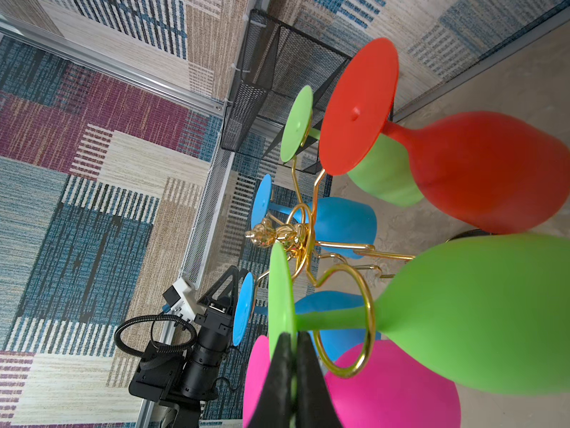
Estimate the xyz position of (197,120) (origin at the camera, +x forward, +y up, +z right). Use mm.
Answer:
(758, 274, -272)

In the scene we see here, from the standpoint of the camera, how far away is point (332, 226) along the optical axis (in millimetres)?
333

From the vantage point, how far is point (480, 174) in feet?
0.518

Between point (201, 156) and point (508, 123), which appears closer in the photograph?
point (508, 123)

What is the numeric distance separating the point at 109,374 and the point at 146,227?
1.155 feet

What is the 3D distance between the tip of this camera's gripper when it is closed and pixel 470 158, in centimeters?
16.0

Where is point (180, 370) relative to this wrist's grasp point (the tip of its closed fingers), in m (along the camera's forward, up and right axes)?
(0.308, -0.190, -0.172)

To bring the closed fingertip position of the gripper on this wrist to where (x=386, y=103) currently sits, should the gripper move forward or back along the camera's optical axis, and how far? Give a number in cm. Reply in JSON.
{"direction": "forward", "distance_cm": 2.2}

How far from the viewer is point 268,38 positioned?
44.0 centimetres

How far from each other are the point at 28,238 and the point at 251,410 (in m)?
0.716

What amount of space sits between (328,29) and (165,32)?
0.354 m

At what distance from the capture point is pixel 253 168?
80.7cm

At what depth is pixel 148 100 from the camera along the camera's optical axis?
28.18 inches

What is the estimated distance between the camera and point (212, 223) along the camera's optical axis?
68.9 centimetres

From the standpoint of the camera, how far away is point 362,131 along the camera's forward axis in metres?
0.133

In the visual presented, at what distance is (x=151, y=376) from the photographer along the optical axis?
382mm

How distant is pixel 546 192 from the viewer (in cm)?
16.0

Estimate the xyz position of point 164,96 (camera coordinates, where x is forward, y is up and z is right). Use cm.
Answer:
(72.7, 32.8, -35.8)

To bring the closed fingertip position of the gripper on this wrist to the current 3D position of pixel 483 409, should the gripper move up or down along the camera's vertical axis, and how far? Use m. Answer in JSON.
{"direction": "down", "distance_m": 0.180}

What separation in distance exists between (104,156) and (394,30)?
0.742 meters

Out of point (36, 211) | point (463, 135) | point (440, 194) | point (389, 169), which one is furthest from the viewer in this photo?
point (36, 211)

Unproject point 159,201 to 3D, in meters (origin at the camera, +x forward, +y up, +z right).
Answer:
(0.703, 0.034, -0.357)

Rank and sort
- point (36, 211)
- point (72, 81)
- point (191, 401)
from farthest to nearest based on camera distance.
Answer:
point (72, 81) > point (36, 211) > point (191, 401)

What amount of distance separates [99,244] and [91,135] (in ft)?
0.892

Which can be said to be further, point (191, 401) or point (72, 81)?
point (72, 81)

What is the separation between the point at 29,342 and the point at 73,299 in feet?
0.364

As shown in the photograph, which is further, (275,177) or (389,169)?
(275,177)
